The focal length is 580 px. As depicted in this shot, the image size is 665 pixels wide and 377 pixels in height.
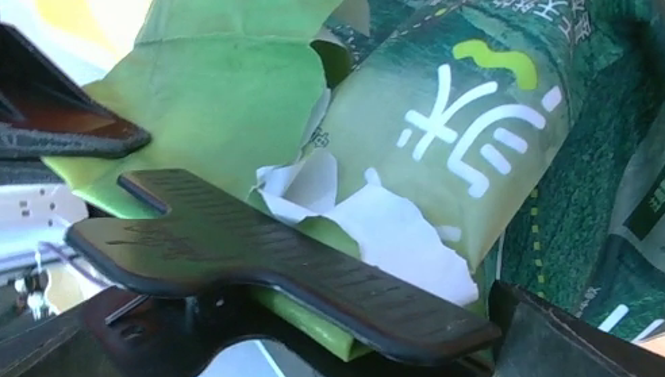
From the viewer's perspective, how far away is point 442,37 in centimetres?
13.3

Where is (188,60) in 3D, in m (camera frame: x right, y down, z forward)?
(-0.046, -0.040, 0.185)

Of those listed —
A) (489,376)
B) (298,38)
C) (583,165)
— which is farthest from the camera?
(298,38)

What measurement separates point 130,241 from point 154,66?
94 mm

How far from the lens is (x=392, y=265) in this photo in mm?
127

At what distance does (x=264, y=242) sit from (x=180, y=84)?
0.080 meters

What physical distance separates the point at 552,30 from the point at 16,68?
0.176 metres

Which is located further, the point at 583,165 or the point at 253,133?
the point at 253,133

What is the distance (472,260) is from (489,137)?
0.084ft

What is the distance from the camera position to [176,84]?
0.607ft

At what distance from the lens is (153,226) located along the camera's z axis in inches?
5.02

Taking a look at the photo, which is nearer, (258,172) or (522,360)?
(522,360)

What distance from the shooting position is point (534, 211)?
0.437ft

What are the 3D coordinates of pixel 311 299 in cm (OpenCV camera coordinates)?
(-0.4, 2.1, 10.7)

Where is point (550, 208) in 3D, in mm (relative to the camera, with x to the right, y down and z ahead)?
(50, 5, 135)

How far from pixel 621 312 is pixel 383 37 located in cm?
9.7

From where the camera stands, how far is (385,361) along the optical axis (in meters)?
0.113

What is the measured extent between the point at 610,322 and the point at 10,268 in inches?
37.72

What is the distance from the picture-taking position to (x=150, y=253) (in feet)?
0.375

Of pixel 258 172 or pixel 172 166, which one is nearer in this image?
pixel 258 172

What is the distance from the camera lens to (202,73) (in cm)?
17.9

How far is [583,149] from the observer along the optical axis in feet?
0.436

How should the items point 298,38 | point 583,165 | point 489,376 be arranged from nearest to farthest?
point 489,376 → point 583,165 → point 298,38
